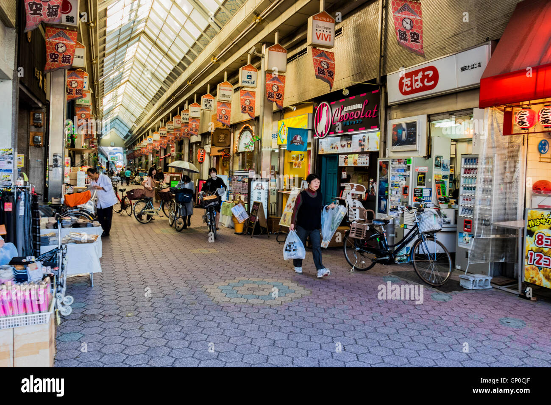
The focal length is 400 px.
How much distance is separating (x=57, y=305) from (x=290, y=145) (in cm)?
883

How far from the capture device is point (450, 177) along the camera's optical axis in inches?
350

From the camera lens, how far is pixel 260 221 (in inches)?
459

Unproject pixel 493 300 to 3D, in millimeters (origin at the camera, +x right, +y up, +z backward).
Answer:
(3075, -1387, -5699)

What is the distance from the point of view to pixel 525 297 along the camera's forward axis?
5816 millimetres

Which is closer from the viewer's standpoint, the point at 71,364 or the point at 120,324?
the point at 71,364

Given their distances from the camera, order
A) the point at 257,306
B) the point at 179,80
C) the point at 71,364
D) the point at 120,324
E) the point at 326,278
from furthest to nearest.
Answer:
the point at 179,80 → the point at 326,278 → the point at 257,306 → the point at 120,324 → the point at 71,364

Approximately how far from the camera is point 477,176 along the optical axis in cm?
668

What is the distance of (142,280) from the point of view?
20.5 ft

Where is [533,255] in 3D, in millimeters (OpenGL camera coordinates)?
(3625, -748, -5691)

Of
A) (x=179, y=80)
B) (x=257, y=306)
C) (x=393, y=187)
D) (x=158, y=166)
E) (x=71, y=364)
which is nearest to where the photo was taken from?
(x=71, y=364)

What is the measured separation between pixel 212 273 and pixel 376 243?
2.93 m

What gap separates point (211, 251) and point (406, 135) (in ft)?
16.3

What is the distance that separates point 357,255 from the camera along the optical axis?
24.0 ft

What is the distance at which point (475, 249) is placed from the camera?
21.5 ft

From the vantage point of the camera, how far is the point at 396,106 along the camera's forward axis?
9.38 m

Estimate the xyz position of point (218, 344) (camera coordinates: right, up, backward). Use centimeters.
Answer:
(-54, -135, -385)

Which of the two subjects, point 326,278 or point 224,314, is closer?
point 224,314

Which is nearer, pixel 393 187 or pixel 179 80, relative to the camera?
pixel 393 187

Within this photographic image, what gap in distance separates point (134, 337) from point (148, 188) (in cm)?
1012

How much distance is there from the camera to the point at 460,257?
739 centimetres

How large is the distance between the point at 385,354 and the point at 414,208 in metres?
3.94
